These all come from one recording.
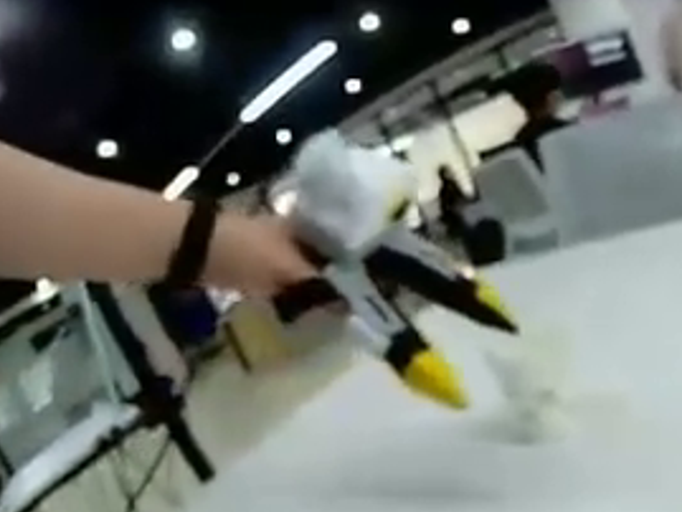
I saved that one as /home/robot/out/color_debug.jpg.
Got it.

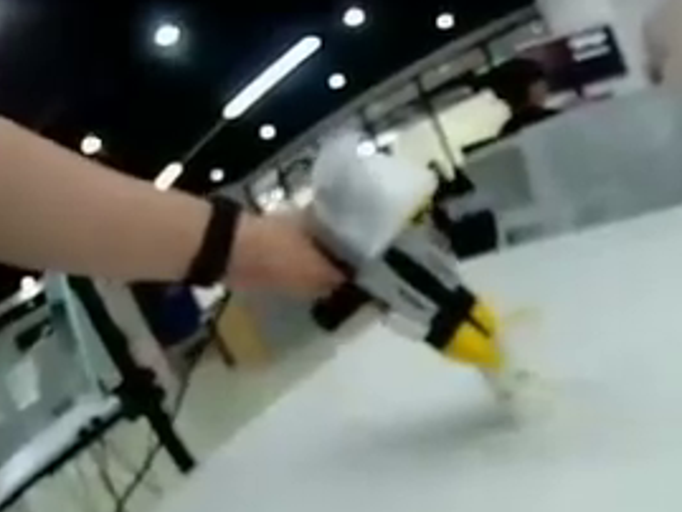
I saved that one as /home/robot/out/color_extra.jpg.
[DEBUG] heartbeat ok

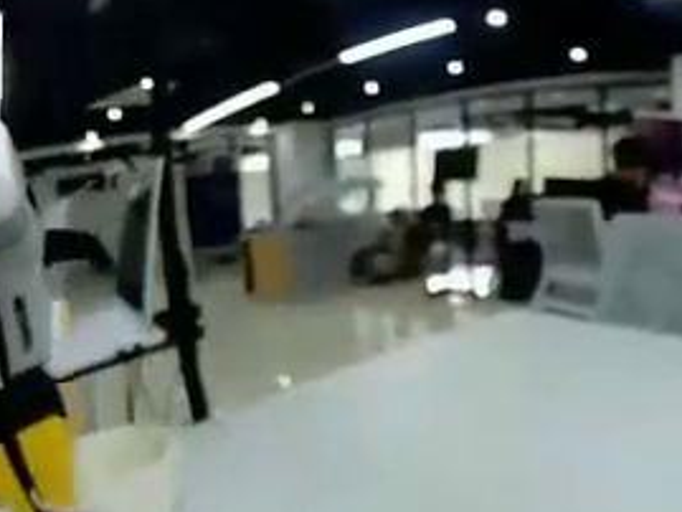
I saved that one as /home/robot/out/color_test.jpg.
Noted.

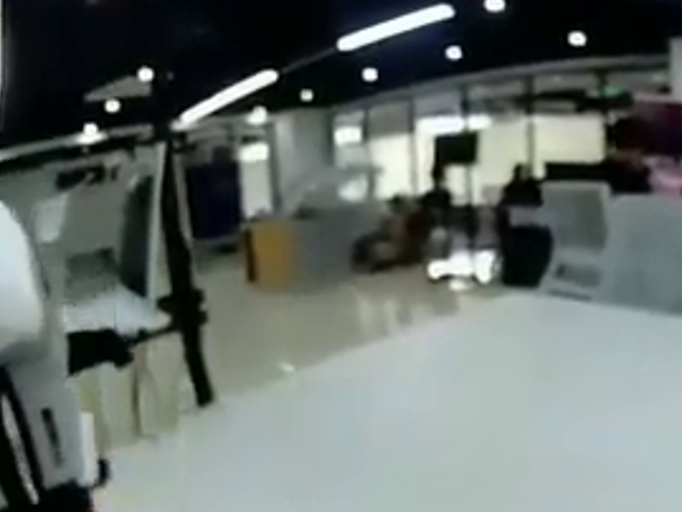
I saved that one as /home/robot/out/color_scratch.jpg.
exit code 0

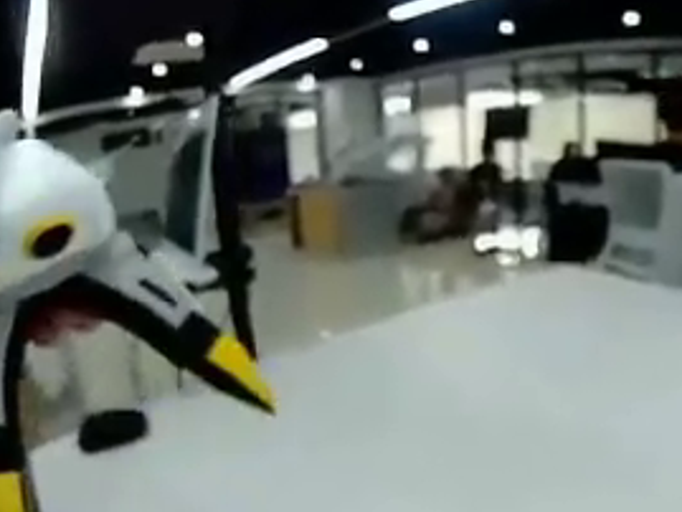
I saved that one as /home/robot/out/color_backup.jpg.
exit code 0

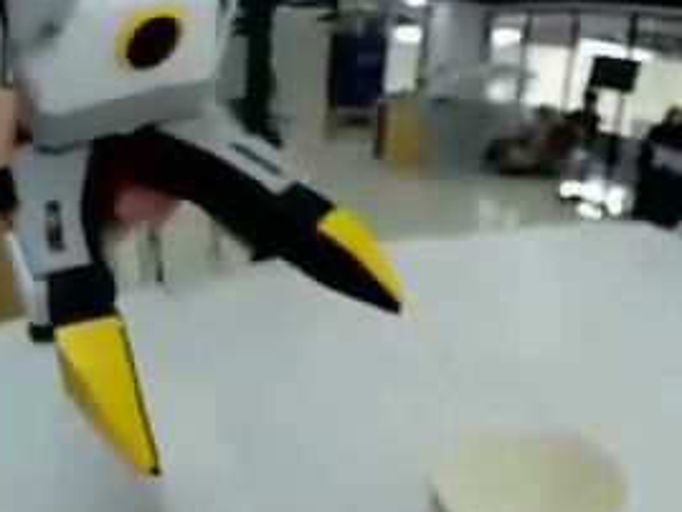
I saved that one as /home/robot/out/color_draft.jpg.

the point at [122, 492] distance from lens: 309 millimeters
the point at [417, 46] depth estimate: 5295 millimeters
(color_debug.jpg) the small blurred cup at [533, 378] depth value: 392 millimeters
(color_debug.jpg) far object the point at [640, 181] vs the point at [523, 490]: the point at [640, 181]
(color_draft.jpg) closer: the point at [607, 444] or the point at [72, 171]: the point at [72, 171]
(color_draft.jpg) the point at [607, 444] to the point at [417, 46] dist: 5499 millimeters
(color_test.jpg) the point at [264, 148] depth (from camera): 5803 millimeters
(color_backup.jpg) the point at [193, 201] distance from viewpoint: 762 millimeters
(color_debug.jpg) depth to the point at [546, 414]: 402 millimeters
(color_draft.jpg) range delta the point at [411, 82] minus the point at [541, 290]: 4736 millimeters
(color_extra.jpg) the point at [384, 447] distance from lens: 500 millimeters
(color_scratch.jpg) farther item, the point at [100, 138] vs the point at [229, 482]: the point at [100, 138]
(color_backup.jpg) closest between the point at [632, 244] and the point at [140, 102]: the point at [632, 244]
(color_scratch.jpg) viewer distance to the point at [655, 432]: 527 millimeters
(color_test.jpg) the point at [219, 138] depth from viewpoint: 5761 millimeters
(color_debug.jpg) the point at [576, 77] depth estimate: 2708 millimeters
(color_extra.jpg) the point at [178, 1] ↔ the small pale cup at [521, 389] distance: 3798 millimeters
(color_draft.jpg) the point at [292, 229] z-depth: 212 millimeters
